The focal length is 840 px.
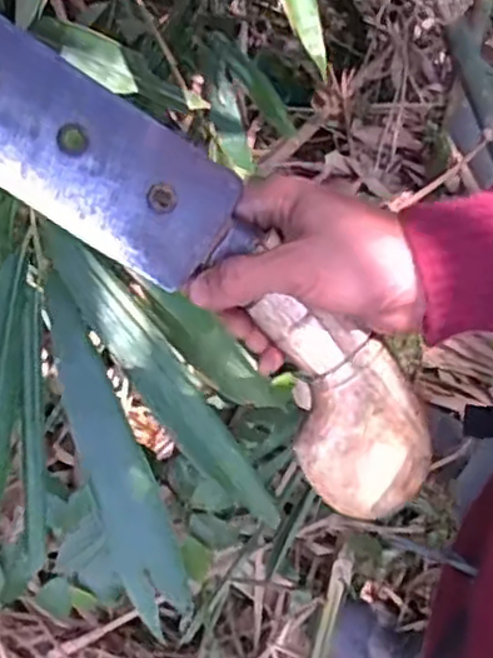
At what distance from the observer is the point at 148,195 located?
418 millimetres

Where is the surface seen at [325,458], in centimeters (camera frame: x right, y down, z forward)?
(4.1, 6.7, 44.3)

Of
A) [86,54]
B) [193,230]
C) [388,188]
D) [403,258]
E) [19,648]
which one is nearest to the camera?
[403,258]

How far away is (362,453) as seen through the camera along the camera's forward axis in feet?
1.43

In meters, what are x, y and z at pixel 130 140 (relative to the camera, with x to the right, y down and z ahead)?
(-0.058, -0.094, 0.412)

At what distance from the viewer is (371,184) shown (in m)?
1.62

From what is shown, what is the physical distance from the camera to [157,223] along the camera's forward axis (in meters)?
0.42

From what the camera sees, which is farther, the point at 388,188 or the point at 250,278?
the point at 388,188

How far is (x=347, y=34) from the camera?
1861mm

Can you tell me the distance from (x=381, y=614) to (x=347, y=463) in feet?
2.71

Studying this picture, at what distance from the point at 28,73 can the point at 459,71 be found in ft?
3.52

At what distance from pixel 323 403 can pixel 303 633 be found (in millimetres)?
838

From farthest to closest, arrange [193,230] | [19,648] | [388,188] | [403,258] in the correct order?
[388,188] > [19,648] > [193,230] > [403,258]

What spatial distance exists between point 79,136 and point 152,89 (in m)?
0.41

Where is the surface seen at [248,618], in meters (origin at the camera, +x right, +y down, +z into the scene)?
(0.003, 0.416, 1.247)

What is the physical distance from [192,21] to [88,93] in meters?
1.08

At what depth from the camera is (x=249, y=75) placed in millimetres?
1445

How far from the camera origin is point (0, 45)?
1.298ft

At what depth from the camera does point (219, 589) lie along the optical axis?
120.0 centimetres

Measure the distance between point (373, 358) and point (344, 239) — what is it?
0.08 metres

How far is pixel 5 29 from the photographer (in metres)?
0.39

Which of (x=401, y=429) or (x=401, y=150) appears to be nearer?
(x=401, y=429)

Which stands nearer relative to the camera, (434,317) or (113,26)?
(434,317)
